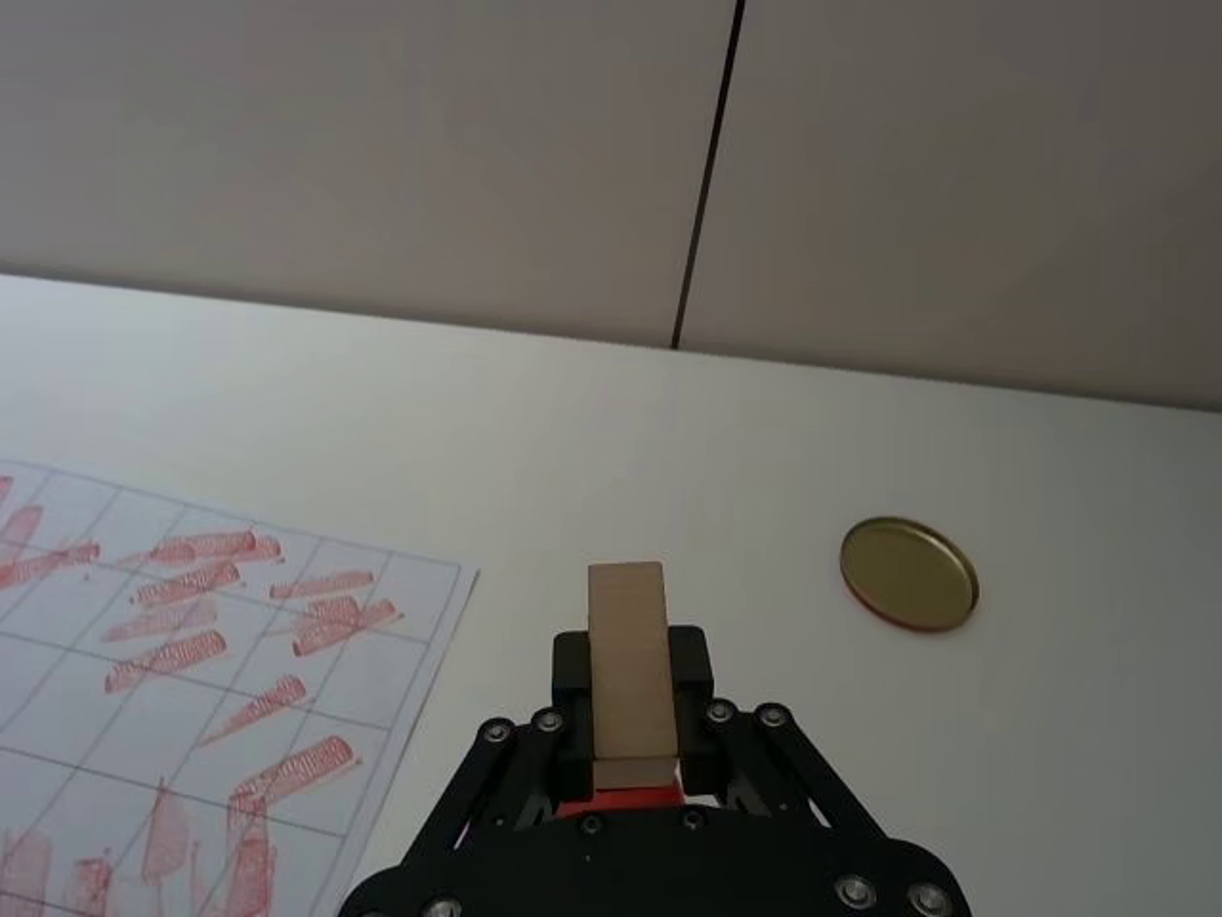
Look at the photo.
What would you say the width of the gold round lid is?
0.066m
